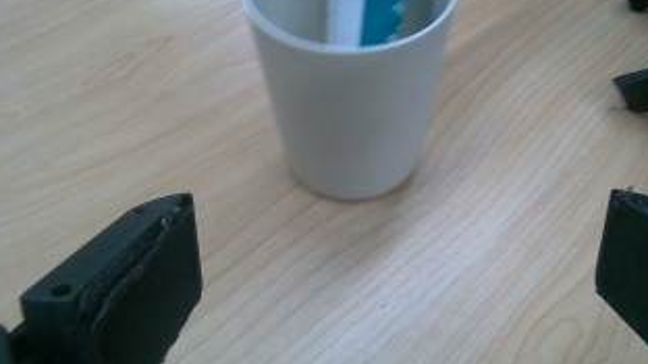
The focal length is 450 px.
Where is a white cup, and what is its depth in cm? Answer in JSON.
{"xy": [352, 94], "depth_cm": 15.3}
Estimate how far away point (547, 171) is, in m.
0.228
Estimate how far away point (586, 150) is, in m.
0.235
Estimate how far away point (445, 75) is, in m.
0.267
